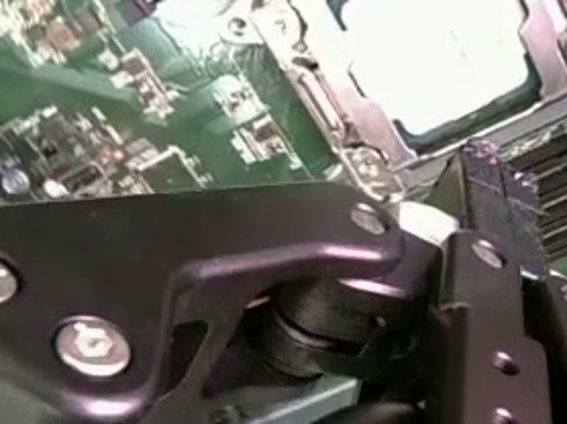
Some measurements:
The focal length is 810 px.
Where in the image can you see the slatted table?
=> not in frame
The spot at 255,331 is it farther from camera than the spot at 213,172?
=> no
